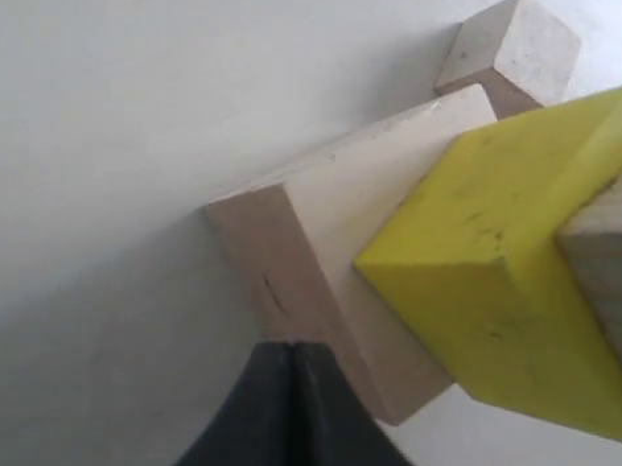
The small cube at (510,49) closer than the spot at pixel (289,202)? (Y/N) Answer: N
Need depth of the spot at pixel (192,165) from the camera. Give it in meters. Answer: Its depth is about 0.250m.
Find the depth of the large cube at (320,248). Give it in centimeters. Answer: Roughly 18.3cm from the viewpoint.
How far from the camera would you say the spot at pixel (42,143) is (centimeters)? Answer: Close to 22.7cm.
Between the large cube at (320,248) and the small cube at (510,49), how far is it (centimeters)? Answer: 14.2cm or so.
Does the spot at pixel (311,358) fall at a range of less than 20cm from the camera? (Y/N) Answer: Y
